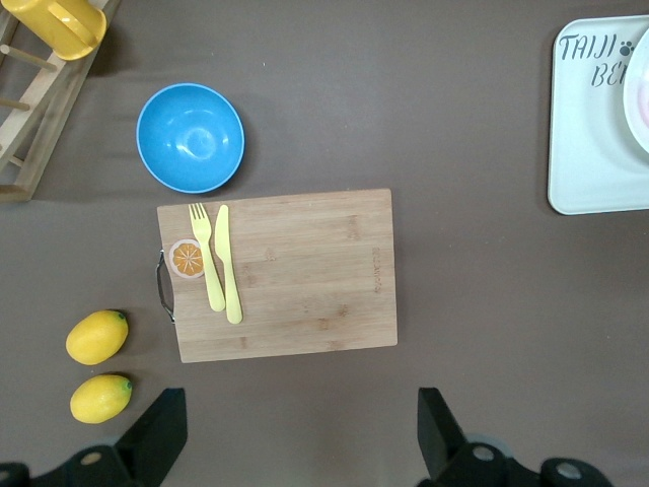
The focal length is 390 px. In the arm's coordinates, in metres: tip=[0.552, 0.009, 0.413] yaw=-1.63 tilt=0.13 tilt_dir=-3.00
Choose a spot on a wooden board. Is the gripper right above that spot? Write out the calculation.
Wooden board: at (294, 274)
Where the gripper would land: (312, 229)
Error right in the image: about -0.028 m
Error up in the image: about -0.065 m
Image right, in the arm's axes = (cos(yaw), sin(yaw)) = (cos(-1.63), sin(-1.63)) = (-0.059, -0.998)
Image up, in the arm's axes = (-sin(yaw), cos(yaw)) = (0.998, -0.059)
Move = error right * image right + error up * image up = -0.028 * (-0.059, -0.998) + (-0.065) * (0.998, -0.059) = (-0.063, 0.032) m
New position = tip + move = (0.552, 0.009) + (-0.063, 0.032) = (0.489, 0.041) m
Distance to move = sqrt((-0.063)^2 + 0.032^2) = 0.071 m
Lined up (within 0.02 m)? 0.071 >= 0.02, so no
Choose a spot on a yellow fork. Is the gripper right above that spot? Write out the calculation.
Yellow fork: at (205, 254)
Where the gripper would land: (312, 229)
Error right in the image: about -0.153 m
Error up in the image: about -0.029 m
Image right, in the arm's axes = (cos(yaw), sin(yaw)) = (cos(-1.63), sin(-1.63)) = (-0.059, -0.998)
Image up, in the arm's axes = (-sin(yaw), cos(yaw)) = (0.998, -0.059)
Move = error right * image right + error up * image up = -0.153 * (-0.059, -0.998) + (-0.029) * (0.998, -0.059) = (-0.020, 0.154) m
New position = tip + move = (0.552, 0.009) + (-0.020, 0.154) = (0.532, 0.163) m
Distance to move = sqrt((-0.020)^2 + 0.154^2) = 0.155 m
Lined up (within 0.02 m)? 0.155 >= 0.02, so no
